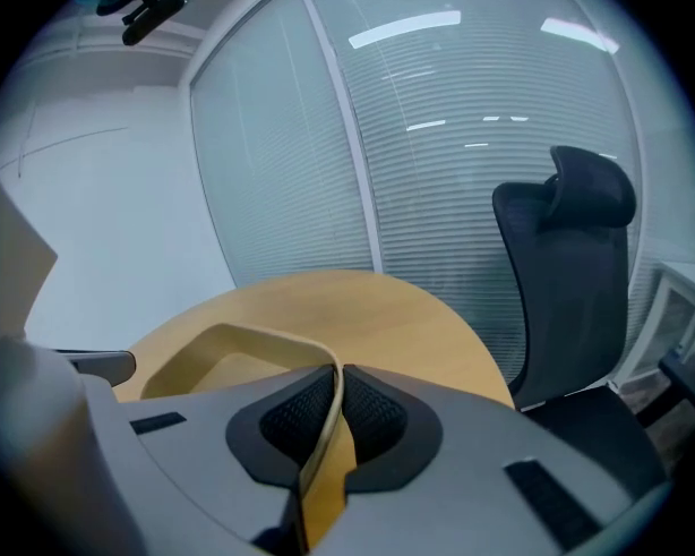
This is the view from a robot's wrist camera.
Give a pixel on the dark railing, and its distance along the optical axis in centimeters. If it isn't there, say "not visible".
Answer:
not visible
From the camera, how far is the point at <223, 343>? (Unit: centimeters) Reply in plain English.
Answer:
Roughly 14.4 centimetres from the viewpoint.
container visible?
Answer:
yes
